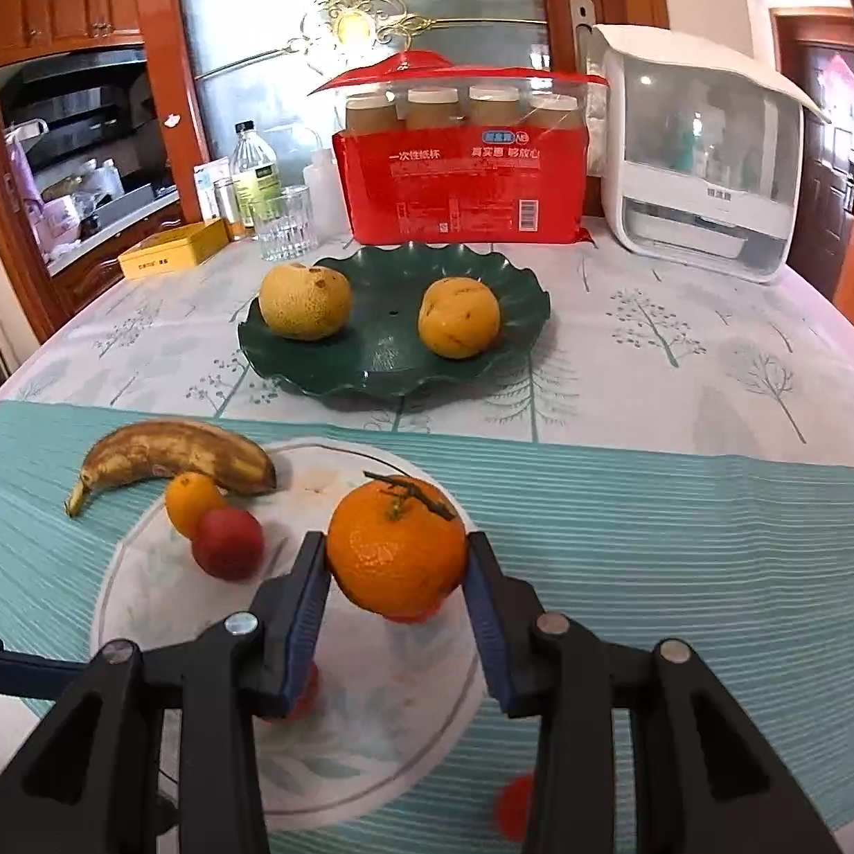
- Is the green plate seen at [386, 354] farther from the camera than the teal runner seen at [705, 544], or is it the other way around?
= green plate
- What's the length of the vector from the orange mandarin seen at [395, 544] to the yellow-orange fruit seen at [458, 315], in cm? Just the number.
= 18.2
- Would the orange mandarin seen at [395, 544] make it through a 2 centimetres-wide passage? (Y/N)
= N
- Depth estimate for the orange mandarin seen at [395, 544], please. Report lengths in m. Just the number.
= 0.101
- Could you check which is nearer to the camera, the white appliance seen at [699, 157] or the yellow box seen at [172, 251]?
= white appliance
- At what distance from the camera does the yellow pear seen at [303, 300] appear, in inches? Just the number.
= 11.1
